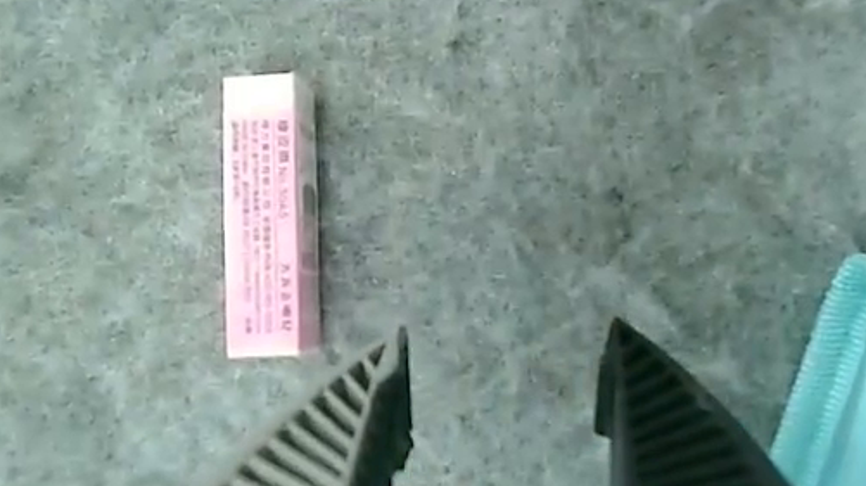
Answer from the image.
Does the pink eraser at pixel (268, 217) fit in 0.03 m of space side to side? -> yes
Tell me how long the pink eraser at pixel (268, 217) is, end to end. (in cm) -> approximately 6.0 cm
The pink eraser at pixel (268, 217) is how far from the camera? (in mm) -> approximately 166 mm
